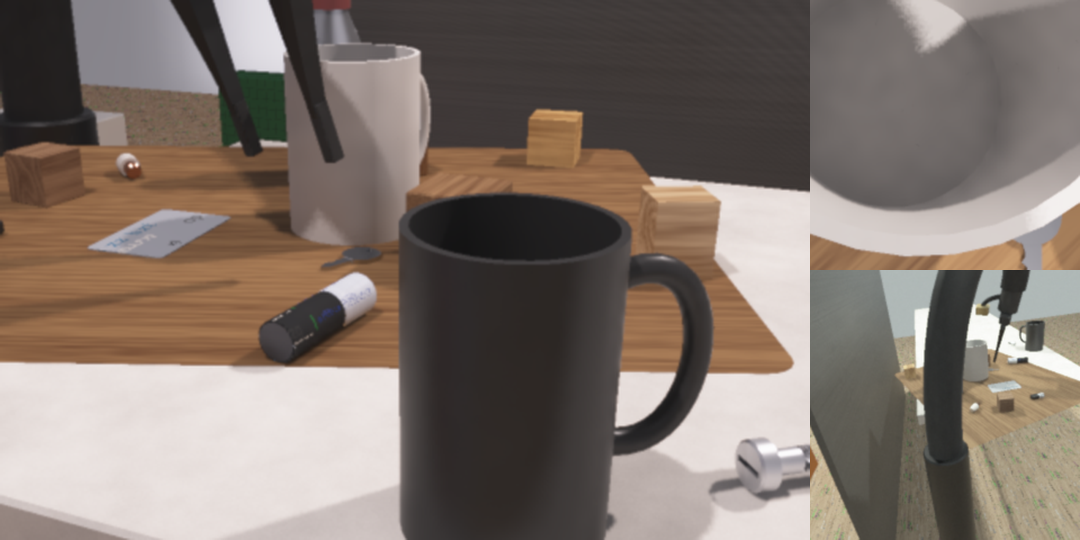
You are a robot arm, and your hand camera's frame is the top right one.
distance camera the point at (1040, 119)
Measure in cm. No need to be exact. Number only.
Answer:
14
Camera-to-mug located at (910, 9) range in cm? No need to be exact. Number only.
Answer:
20
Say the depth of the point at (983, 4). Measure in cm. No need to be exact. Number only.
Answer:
18
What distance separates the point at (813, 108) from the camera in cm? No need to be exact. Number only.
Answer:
19
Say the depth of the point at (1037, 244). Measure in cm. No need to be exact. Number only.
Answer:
20
